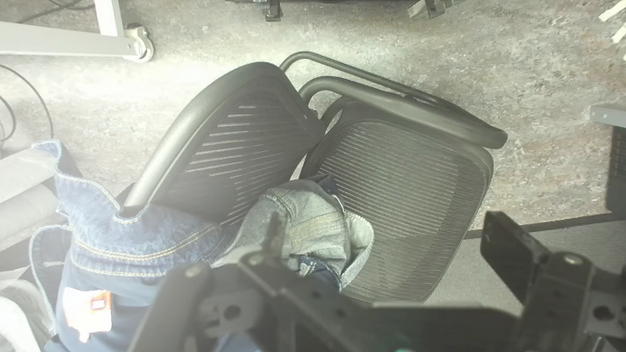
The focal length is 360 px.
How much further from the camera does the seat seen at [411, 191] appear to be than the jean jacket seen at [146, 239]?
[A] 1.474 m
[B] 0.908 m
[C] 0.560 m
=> C
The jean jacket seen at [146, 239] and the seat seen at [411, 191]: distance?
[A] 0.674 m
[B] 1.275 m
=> A
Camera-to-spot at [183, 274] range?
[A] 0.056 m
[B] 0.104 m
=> B
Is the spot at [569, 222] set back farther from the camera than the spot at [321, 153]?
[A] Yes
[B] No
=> A
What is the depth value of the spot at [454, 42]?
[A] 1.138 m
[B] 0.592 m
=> A
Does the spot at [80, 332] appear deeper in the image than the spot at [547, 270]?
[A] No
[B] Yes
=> B
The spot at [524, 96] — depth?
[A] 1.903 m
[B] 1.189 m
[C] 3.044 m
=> B
